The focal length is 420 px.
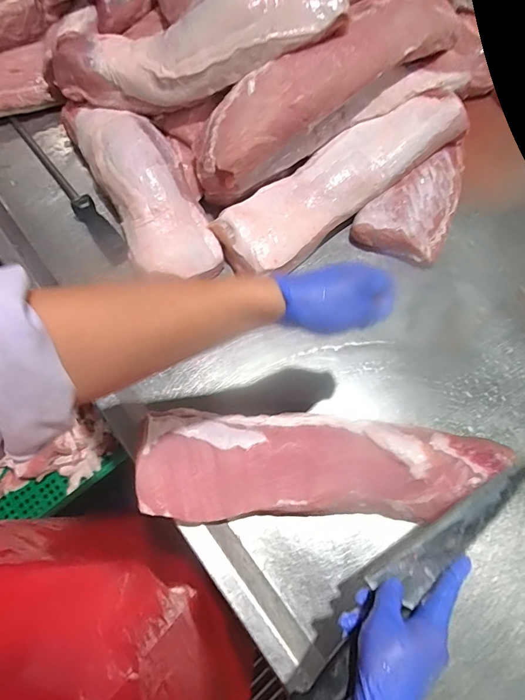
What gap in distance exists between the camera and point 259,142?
23.84 inches

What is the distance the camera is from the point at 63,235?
69.7 cm

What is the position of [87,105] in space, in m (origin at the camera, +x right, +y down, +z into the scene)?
(-0.288, -0.404, 0.700)

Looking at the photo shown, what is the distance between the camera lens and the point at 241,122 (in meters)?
0.607

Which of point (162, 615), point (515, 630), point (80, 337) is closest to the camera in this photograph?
point (80, 337)

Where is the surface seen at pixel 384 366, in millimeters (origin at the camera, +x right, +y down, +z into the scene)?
(179, 24, 623)

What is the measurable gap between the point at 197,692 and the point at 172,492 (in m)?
0.187

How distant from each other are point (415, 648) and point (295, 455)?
0.730 feet

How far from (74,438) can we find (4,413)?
0.908 meters

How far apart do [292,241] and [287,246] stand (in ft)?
0.041

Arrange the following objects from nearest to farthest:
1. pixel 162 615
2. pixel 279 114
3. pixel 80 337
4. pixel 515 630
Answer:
pixel 80 337
pixel 162 615
pixel 515 630
pixel 279 114

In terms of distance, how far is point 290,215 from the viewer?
2.165 ft

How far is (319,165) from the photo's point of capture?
2.199 feet

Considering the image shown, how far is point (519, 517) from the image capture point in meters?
0.554

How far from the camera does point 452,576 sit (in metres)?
0.409

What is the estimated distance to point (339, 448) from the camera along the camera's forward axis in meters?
0.527

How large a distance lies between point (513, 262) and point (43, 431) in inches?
28.08

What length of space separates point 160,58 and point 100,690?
2.430 feet

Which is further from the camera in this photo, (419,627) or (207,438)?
(207,438)

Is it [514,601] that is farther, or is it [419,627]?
[514,601]

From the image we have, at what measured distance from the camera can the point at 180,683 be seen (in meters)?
0.335

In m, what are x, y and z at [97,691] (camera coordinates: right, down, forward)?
(-0.092, 0.190, 0.237)
